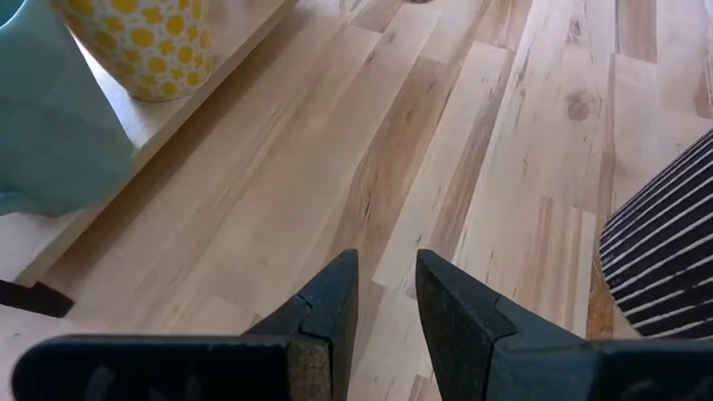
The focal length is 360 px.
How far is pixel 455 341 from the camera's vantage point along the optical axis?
7.6 cm

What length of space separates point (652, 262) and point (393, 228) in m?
0.149

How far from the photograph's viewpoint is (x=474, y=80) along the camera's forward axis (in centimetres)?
33.6

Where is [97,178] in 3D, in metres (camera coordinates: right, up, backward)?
(-0.146, 0.014, -0.199)

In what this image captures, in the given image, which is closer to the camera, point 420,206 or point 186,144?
point 420,206

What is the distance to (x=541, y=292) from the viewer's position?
0.231 metres

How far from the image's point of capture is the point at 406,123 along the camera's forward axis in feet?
1.000

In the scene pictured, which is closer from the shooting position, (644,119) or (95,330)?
(95,330)

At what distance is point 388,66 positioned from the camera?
1.124 feet

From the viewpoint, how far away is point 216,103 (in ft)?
1.016

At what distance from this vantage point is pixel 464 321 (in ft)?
0.234

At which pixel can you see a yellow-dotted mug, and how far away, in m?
[146,45], 0.204 m

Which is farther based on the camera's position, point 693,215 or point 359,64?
point 359,64

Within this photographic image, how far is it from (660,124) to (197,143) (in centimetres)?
39.4

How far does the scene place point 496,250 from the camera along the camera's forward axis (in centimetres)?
24.6

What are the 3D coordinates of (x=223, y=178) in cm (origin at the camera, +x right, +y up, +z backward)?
(-10.1, 1.9, -26.9)

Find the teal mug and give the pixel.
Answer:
(46, 123)

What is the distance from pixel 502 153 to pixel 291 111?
0.179 meters

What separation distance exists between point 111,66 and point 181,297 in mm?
148
